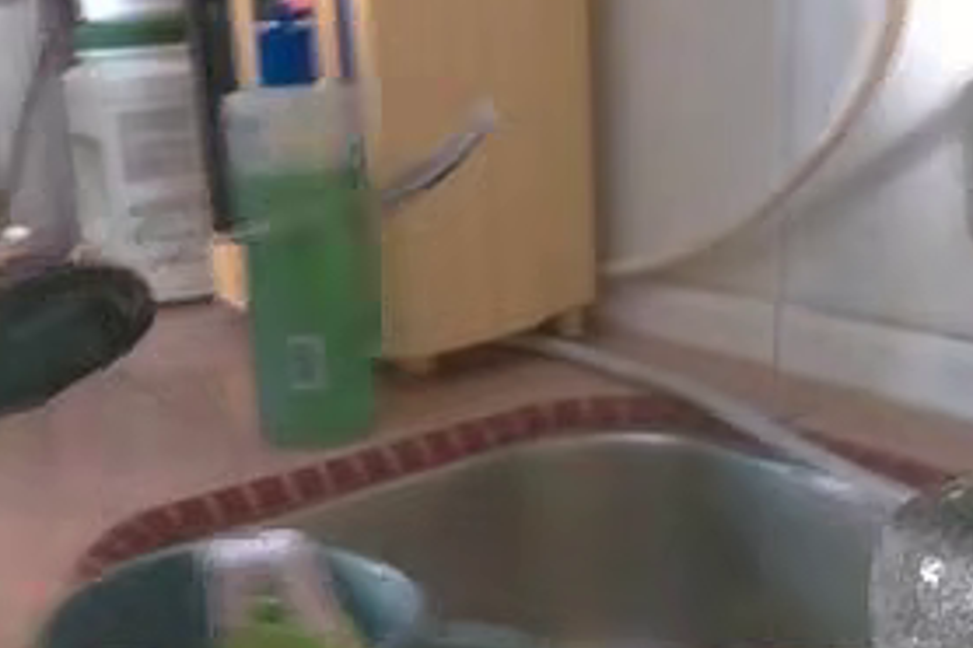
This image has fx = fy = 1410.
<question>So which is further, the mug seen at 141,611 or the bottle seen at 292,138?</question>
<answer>bottle</answer>
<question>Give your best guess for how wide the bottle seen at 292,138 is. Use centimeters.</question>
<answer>6.4</answer>
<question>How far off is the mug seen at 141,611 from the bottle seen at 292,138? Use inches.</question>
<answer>14.7</answer>
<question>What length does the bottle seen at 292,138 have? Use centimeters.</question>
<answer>17.2</answer>
